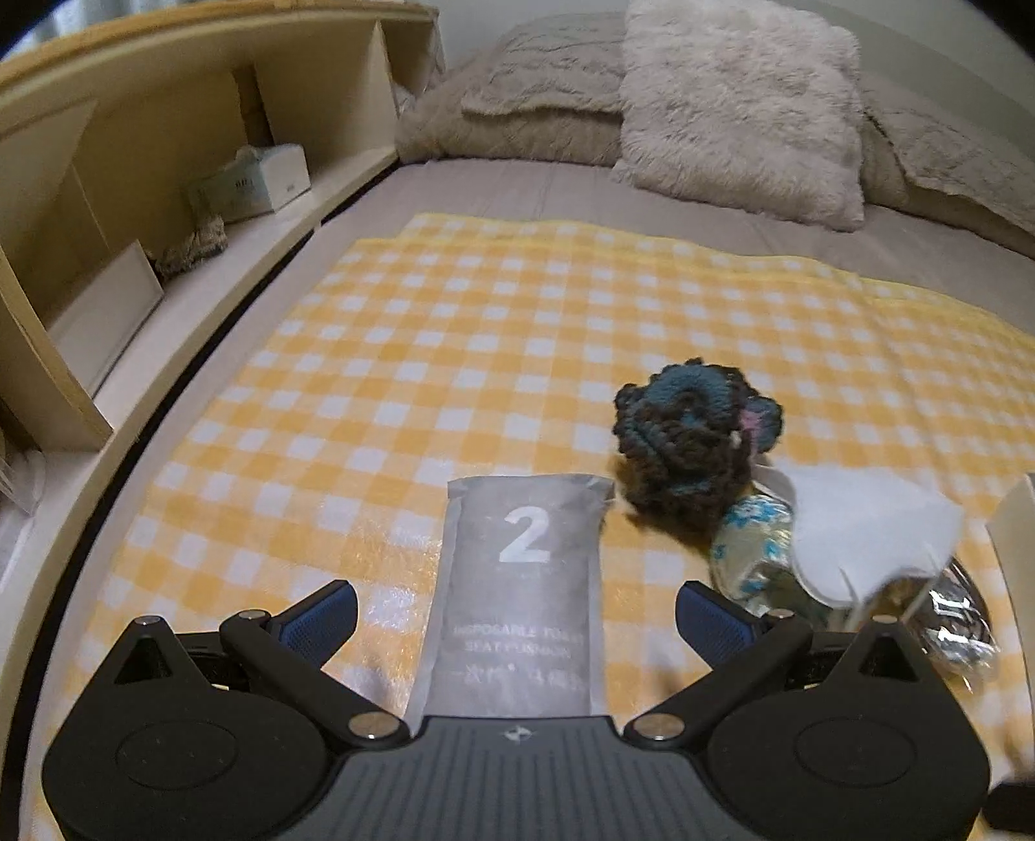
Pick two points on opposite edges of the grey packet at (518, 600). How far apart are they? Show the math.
True size ~ 6.8 cm
Edges: (433, 597), (600, 603)
Size in pixels = sqrt((600 - 433)**2 + (603 - 597)**2) = 167 px
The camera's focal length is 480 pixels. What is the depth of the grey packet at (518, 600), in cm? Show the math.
Distance = focal length * true size / size in pixels = 480 * 6.8 / 167 = 19.5 cm
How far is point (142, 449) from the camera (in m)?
0.274
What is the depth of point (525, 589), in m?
0.181
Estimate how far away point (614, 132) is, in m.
0.582
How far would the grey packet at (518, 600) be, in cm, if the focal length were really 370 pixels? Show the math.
Distance = focal length * true size / size in pixels = 370 * 6.8 / 167 = 15.1 cm
